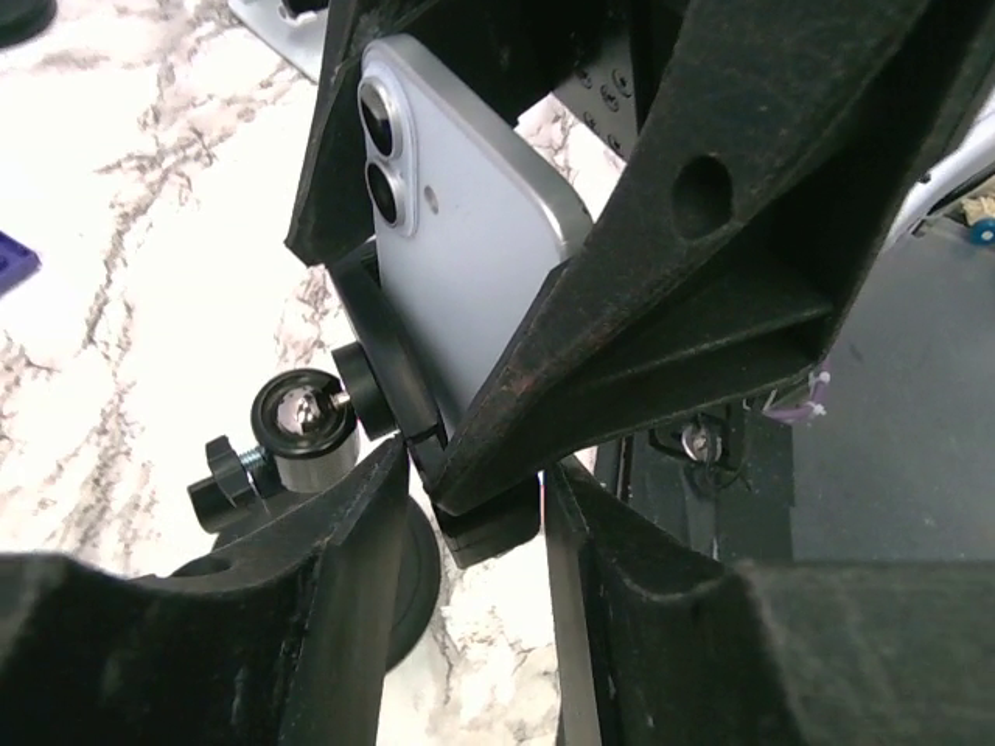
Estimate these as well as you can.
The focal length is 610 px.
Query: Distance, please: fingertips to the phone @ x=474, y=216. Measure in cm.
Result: 6.3 cm
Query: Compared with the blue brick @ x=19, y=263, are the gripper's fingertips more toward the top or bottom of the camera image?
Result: bottom
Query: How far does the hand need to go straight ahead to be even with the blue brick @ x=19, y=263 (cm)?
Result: 17.9 cm
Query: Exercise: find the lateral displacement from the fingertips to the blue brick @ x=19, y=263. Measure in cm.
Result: 25.7 cm left
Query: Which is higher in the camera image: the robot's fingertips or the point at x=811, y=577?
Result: the robot's fingertips
